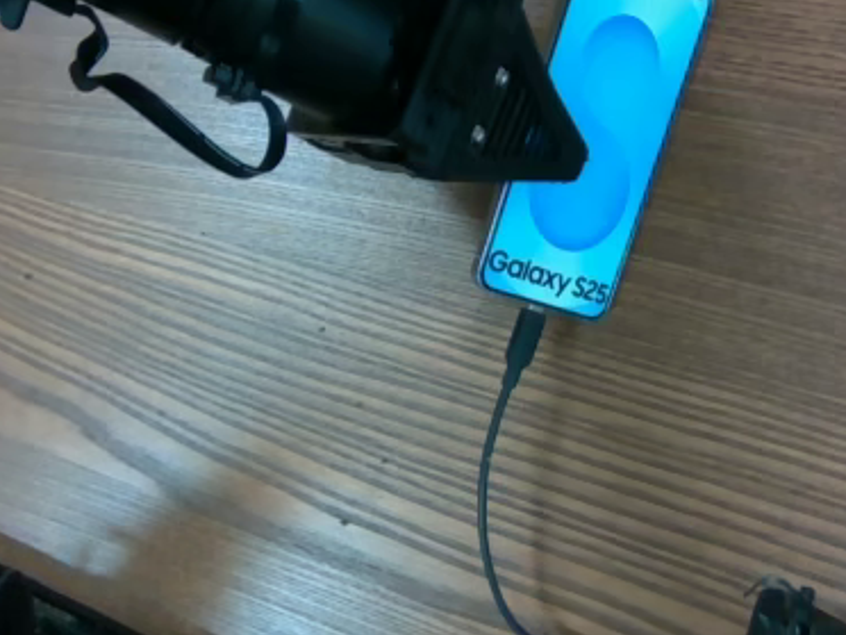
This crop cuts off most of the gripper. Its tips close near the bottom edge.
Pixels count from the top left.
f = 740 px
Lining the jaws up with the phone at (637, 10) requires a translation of 9.9 centimeters right and 7.3 centimeters up.
